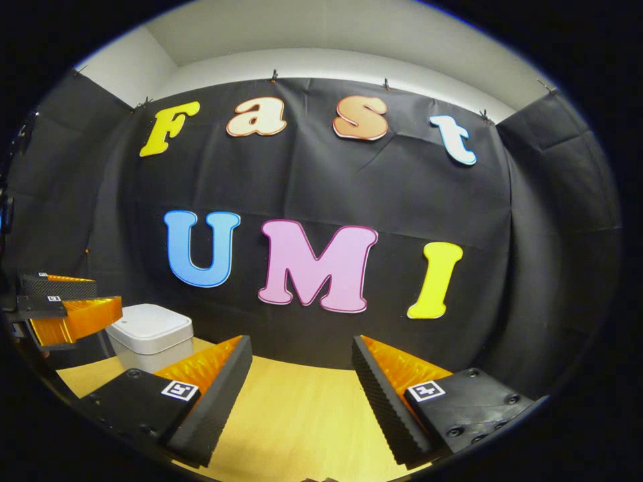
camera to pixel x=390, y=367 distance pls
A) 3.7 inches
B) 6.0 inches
A
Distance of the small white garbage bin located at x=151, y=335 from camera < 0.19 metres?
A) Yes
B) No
B
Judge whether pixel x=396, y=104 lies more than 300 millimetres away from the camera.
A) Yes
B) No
A
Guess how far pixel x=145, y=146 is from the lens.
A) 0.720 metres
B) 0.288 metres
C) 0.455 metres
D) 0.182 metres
A
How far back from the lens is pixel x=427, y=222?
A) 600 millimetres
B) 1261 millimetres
A
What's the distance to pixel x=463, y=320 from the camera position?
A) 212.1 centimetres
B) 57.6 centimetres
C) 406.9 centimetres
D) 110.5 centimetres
B
